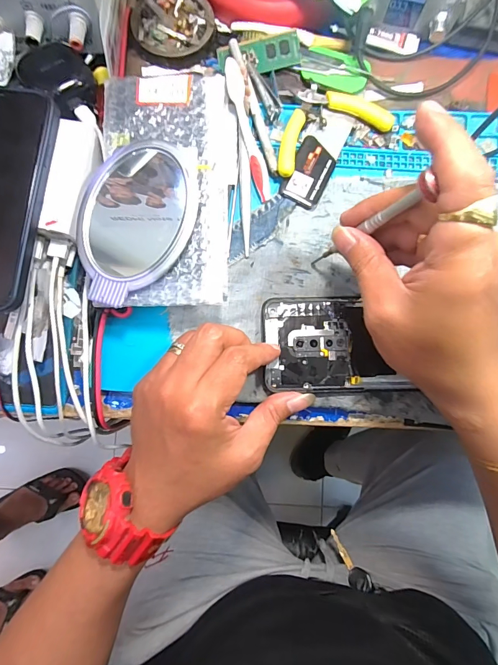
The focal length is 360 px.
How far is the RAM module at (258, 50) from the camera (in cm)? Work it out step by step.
Opposite edges: (218, 65), (300, 48)
Real size across the line of sight ≈ 7.1 cm
Size in the image = √((300 − 218)² + (65 − 48)²) = 84 px
Depth = focal length × real size / size in the image = 360 × 7.1 / 84 = 30.4 cm
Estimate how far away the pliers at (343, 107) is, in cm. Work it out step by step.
Opposite edges: (276, 169), (394, 117)
Real size across the line of sight ≈ 10.6 cm
Size in the image = √((394 − 276)² + (169 − 117)²) = 129 px
Depth = focal length × real size / size in the image = 360 × 10.6 / 129 = 29.6 cm
